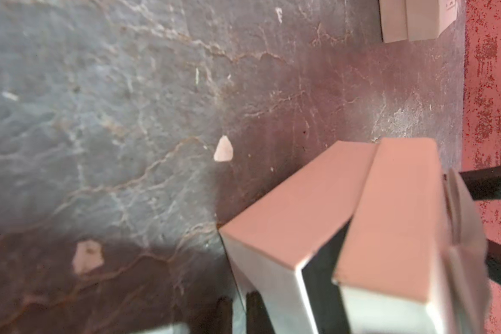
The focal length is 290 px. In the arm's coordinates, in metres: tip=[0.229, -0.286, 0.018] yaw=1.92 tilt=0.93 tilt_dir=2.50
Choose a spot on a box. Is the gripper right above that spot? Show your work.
Box: at (284, 237)
Spot straight below the gripper: (240, 309)
Error right in the image ≈ 0.002 m
Error up in the image ≈ 0.025 m
Image right, in the arm's axes = (cos(yaw), sin(yaw)) = (cos(1.92), sin(1.92)) = (-0.342, 0.940)
Image up, in the arm's axes = (-sin(yaw), cos(yaw)) = (-0.940, -0.342)
Move = error right * image right + error up * image up = 0.002 * (-0.342, 0.940) + 0.025 * (-0.940, -0.342) = (-0.024, -0.007) m
Target = tip + move = (0.229, -0.286) + (-0.024, -0.007) = (0.205, -0.293) m
Length of the move = sqrt((-0.024)^2 + (-0.007)^2) = 0.025 m
Lined up (within 0.02 m)? 0.025 >= 0.02, so no
